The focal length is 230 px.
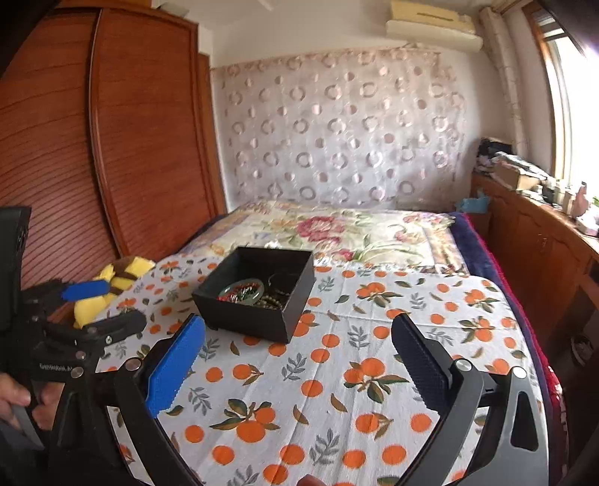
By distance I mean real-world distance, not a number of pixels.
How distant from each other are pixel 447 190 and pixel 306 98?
150.4 centimetres

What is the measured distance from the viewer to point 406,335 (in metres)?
0.09

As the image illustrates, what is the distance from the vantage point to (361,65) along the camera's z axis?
4.727ft

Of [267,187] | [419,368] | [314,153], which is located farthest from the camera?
[267,187]

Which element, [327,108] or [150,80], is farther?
[327,108]

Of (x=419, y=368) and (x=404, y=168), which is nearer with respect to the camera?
(x=419, y=368)

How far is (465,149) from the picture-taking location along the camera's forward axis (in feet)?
4.96

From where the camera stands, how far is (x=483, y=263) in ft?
2.46

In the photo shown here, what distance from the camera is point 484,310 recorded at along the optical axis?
9.56 inches

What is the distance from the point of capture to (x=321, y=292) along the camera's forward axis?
33.3 centimetres

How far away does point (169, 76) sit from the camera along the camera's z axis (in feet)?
2.65

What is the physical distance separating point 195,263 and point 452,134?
7.060ft

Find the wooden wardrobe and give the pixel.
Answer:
[75, 150]

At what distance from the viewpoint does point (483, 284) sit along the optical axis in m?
0.29

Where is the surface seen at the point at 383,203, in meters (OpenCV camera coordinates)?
(0.791, -0.453, 2.022)

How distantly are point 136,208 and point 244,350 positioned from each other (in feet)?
3.04

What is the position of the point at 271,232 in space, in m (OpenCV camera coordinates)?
(-0.138, -0.104, 1.194)

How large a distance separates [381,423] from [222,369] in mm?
176
